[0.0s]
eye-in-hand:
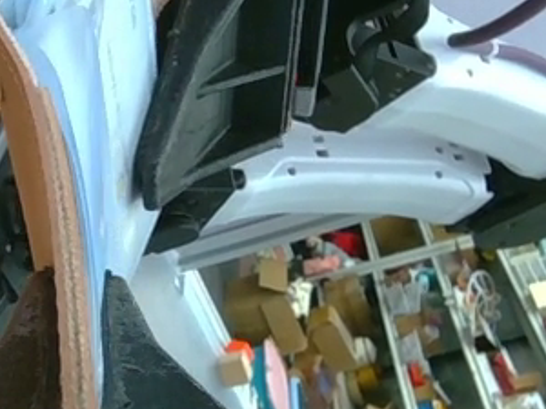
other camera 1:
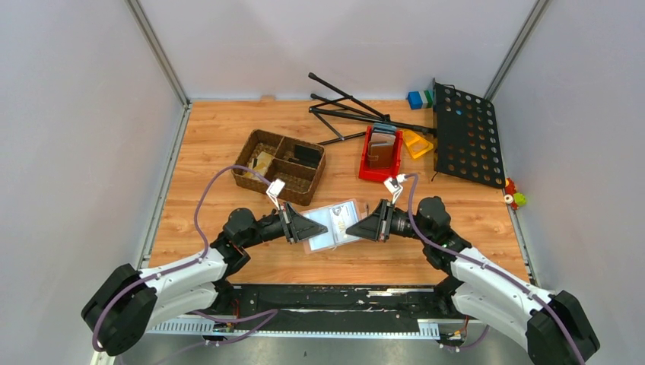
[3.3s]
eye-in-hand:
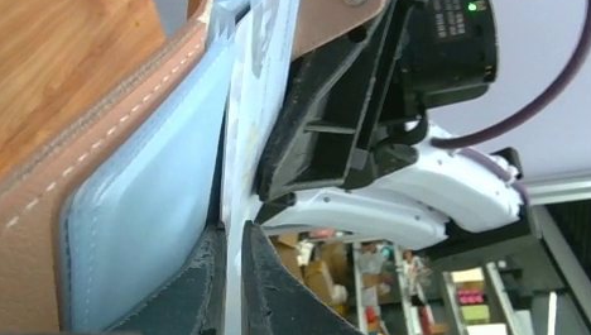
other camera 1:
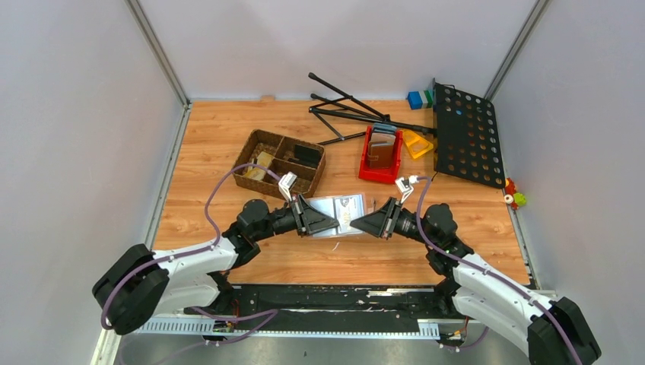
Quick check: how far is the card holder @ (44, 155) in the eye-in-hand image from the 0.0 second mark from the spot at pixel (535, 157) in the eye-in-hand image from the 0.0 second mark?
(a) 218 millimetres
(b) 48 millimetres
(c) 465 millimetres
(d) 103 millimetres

(c) 465 millimetres

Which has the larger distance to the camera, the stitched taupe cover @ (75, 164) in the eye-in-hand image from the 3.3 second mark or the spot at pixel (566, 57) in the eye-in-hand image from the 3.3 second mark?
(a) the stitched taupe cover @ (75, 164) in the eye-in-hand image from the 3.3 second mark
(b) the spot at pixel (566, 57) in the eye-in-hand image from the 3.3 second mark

(b) the spot at pixel (566, 57) in the eye-in-hand image from the 3.3 second mark

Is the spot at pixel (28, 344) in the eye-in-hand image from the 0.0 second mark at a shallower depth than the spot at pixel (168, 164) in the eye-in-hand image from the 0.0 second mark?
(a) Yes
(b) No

(a) Yes

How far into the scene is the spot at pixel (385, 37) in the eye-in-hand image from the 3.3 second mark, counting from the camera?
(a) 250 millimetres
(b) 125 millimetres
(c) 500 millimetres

(a) 250 millimetres

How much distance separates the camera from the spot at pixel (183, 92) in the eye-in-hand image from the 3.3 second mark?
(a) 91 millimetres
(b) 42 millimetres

(a) 91 millimetres

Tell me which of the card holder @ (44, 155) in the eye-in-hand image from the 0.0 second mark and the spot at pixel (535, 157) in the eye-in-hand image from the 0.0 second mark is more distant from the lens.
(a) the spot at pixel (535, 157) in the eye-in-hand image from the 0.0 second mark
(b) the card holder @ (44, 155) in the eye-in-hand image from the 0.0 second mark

(a) the spot at pixel (535, 157) in the eye-in-hand image from the 0.0 second mark

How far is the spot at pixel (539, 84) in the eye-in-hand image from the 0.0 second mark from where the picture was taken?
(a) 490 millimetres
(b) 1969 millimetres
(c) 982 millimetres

(a) 490 millimetres

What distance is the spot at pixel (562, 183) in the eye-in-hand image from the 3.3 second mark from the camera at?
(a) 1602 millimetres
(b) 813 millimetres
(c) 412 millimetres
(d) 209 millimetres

(b) 813 millimetres

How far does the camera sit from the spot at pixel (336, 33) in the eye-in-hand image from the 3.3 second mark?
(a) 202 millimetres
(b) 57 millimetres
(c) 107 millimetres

(a) 202 millimetres

